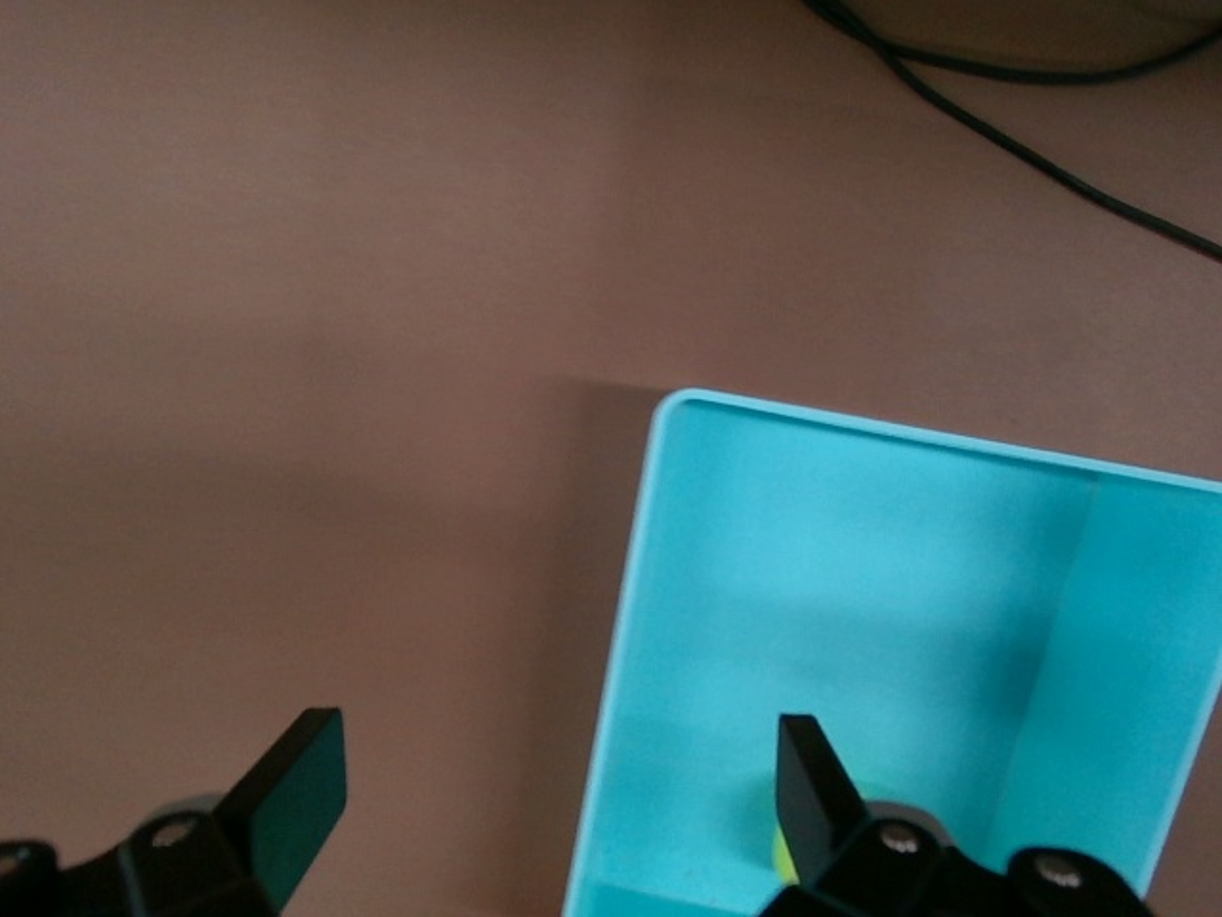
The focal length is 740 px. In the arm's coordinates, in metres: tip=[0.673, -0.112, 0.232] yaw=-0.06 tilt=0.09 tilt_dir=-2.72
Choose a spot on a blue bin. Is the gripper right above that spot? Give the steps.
Blue bin: at (990, 616)
Going straight down, the gripper lands at: (625, 506)
Error right in the image: about 0.191 m
Error up in the image: about -0.059 m
Image right, in the arm's axes = (cos(yaw), sin(yaw)) = (cos(-0.06), sin(-0.06)) = (0.998, -0.060)
Image up, in the arm's axes = (-sin(yaw), cos(yaw)) = (0.060, 0.998)
Move = error right * image right + error up * image up = 0.191 * (0.998, -0.060) + (-0.059) * (0.060, 0.998) = (0.187, -0.070) m
New position = tip + move = (0.673, -0.112) + (0.187, -0.070) = (0.860, -0.182) m
Length of the move = sqrt(0.187^2 + (-0.070)^2) = 0.200 m
Lined up (within 0.02 m)? 0.200 >= 0.02, so no
